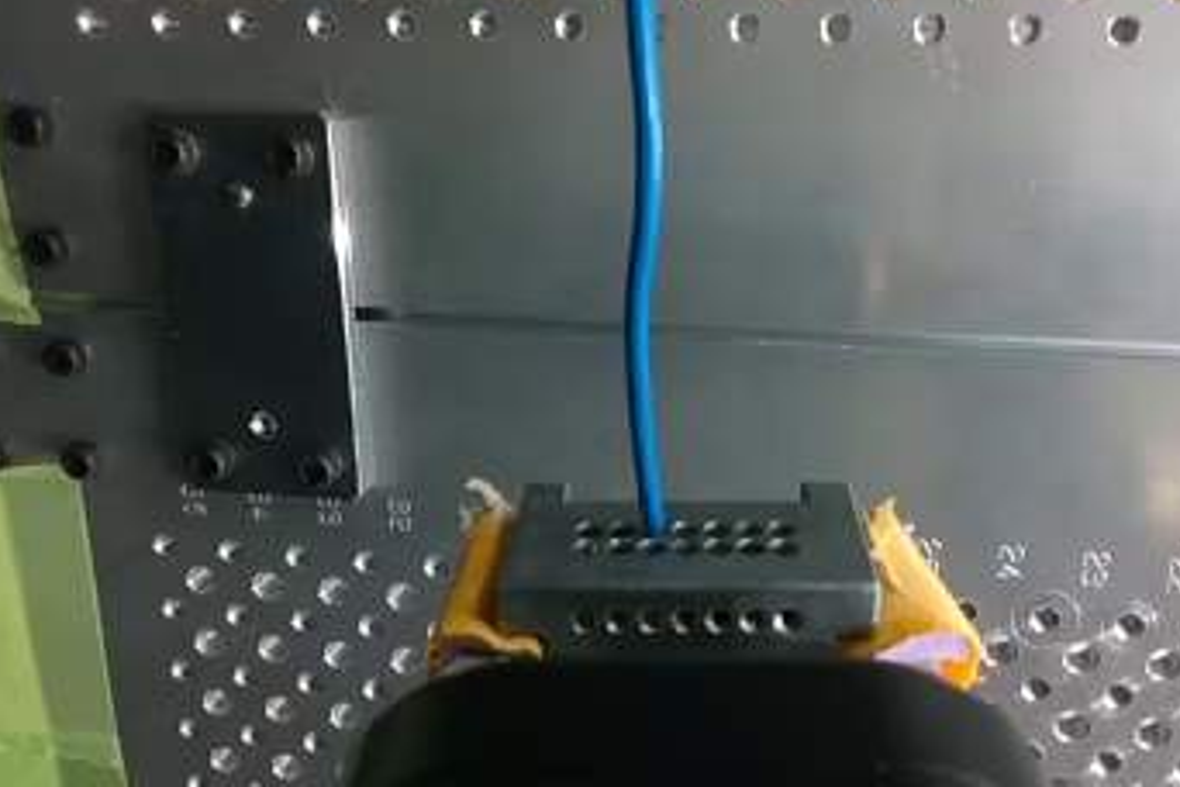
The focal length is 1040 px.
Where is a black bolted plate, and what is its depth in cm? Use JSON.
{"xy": [250, 305], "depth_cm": 26.6}
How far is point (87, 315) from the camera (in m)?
0.278
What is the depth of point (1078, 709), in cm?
26.8
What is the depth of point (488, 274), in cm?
25.8
